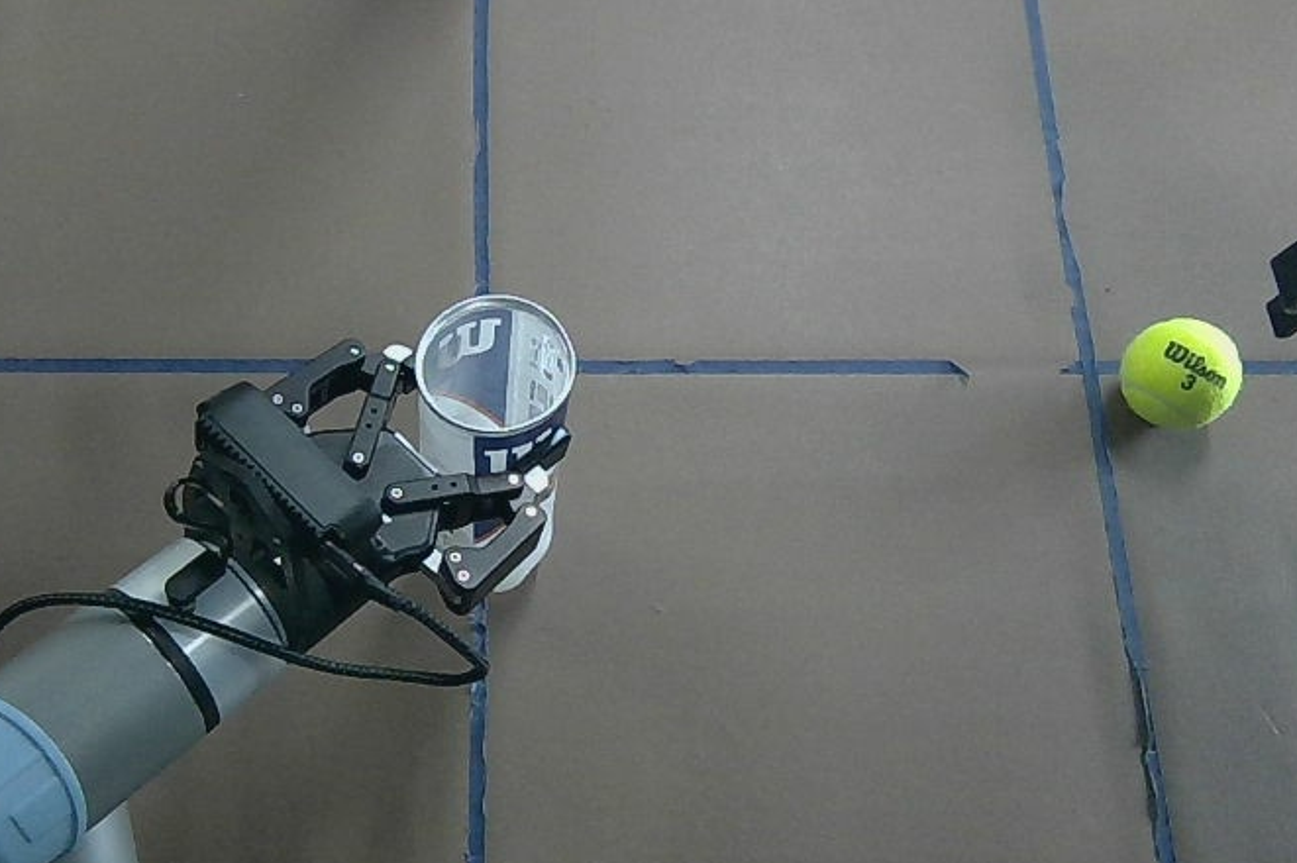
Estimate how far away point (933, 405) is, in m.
0.891
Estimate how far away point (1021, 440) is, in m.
0.884
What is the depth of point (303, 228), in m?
0.934
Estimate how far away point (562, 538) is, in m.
0.856
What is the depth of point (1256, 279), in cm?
92.7
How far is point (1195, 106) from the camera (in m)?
0.974
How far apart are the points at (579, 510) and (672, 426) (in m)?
0.086
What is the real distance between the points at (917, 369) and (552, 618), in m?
0.295
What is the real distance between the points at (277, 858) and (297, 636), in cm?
24.3
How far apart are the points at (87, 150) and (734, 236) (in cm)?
45.1
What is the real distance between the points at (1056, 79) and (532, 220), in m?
0.393
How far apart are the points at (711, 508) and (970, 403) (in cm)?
18.9
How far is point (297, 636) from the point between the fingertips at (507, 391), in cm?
17.6
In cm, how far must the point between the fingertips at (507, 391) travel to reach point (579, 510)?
18.6
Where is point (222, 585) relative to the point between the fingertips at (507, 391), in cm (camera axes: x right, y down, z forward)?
-11.9, 9.3, -11.7
